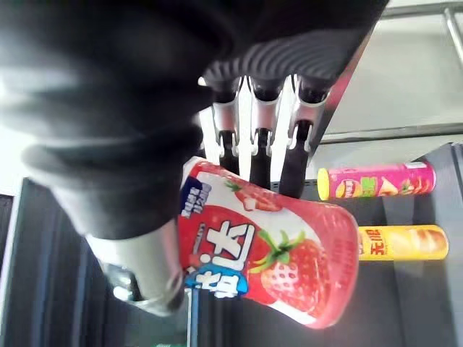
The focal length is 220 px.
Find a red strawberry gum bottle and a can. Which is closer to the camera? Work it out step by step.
Red strawberry gum bottle: at (282, 252), depth ≈ 9.4 cm
Can: at (407, 178), depth ≈ 44.8 cm
Comparison: 9.4 < 44.8
Answer: red strawberry gum bottle
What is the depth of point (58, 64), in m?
0.04
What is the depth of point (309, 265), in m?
0.09
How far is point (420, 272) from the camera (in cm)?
48.9
